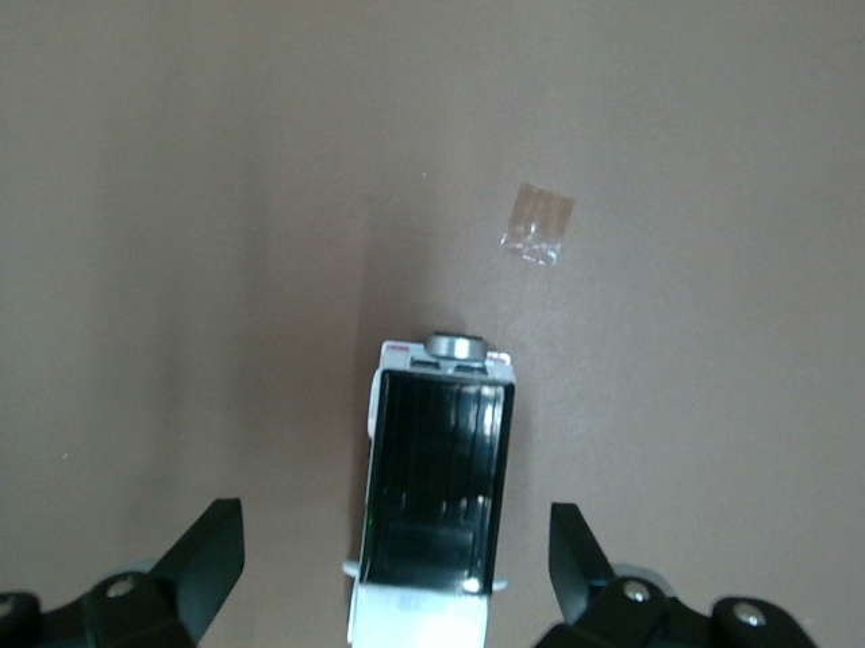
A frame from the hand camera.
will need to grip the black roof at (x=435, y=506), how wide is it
1.7 inches.
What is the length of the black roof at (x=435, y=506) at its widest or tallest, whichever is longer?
2.8 inches.
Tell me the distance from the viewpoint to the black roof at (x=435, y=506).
6.7 inches.
